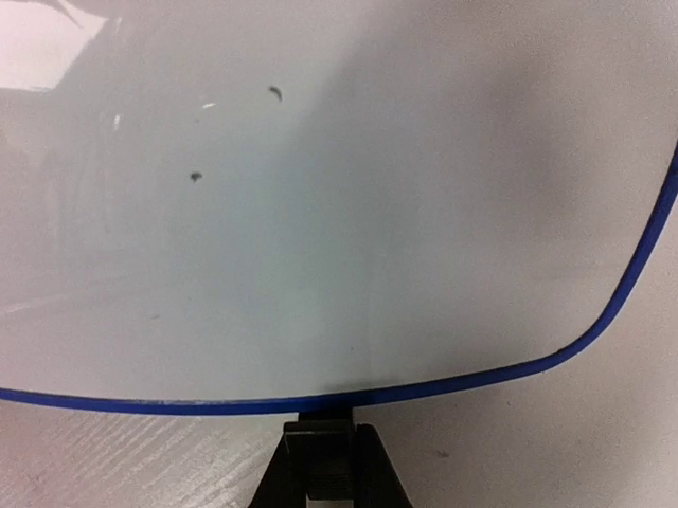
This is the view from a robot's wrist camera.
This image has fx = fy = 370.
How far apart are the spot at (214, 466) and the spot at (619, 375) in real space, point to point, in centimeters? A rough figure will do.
14 cm or so.

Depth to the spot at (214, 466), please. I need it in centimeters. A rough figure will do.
It's roughly 9 cm from the lens.

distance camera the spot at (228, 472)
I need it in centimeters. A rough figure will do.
Close to 9 cm.

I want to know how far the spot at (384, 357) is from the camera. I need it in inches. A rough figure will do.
4 in or so.

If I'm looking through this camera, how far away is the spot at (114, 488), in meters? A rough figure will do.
Its depth is about 0.09 m.

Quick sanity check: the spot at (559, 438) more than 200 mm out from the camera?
No

